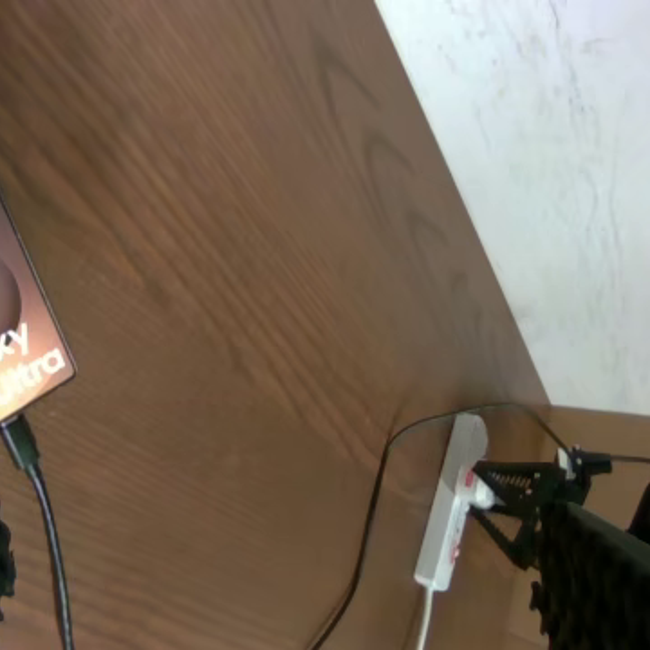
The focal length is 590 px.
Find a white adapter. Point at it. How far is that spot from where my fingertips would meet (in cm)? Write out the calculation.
Where the fingertips would meet: at (277, 534), depth ≈ 9.5 cm
White adapter: at (461, 493), depth ≈ 67.0 cm
Forward = object depth - fingertip depth = 67.0 - 9.5 = 57.5 cm
Right of the fingertips ≈ 20.5 cm
Down from the fingertips ≈ 15.8 cm
Distance = √(forward² + right² + down²) = √(57.5² + 20.5² + 15.8²) = 63.1 cm
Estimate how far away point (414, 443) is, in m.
0.637
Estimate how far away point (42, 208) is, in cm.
28.2
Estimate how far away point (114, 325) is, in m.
0.320
